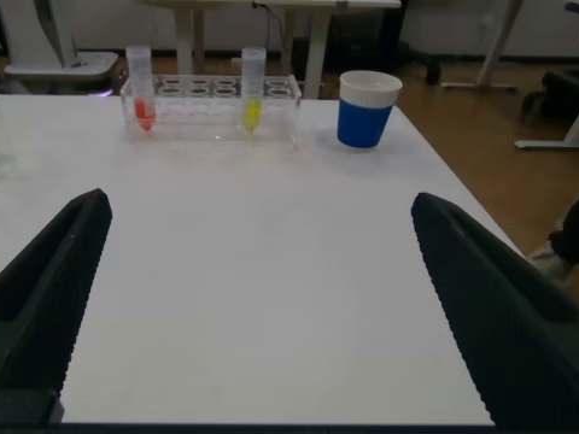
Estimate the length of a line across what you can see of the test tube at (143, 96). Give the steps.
True size ~ 11.1 cm
Opposite edges: (138, 46), (147, 131)
Apparent size = sqrt((147 - 138)**2 + (131 - 46)**2) = 85 px
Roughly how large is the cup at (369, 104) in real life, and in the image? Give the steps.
True size ~ 10.5 cm
Opposite edges: (367, 148), (372, 71)
Apparent size = sqrt((372 - 367)**2 + (148 - 71)**2) = 77 px
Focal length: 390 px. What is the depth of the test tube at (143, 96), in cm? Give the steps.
Depth = focal length * true size / apparent size = 390 * 11.1 / 85 = 50.9 cm
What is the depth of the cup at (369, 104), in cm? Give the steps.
Depth = focal length * true size / apparent size = 390 * 10.5 / 77 = 53.2 cm
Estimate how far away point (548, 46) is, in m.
3.351
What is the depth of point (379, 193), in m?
0.470
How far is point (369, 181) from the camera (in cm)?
49.1
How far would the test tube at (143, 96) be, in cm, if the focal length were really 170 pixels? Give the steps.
Depth = focal length * true size / apparent size = 170 * 11.1 / 85 = 22.2 cm
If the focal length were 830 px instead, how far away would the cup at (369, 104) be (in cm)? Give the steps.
Depth = focal length * true size / apparent size = 830 * 10.5 / 77 = 113.2 cm
